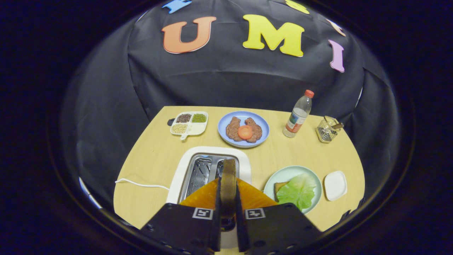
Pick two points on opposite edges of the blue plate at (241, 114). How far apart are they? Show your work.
Real size: about 20.6 cm
Opposite edges: (218, 129), (269, 129)
Size in pixels = 269 - 218 = 51 px
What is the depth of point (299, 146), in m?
0.407
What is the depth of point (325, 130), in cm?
38.5
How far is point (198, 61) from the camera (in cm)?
50.0
